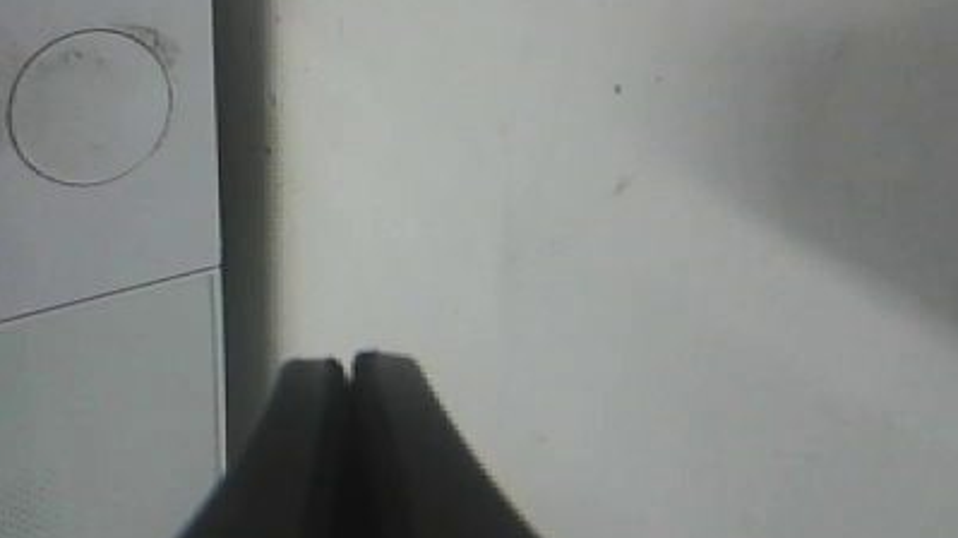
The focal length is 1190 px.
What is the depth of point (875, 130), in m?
0.138
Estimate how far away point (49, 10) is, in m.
0.242
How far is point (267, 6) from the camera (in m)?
0.277
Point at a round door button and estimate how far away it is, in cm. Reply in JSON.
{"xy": [90, 109], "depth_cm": 25.4}
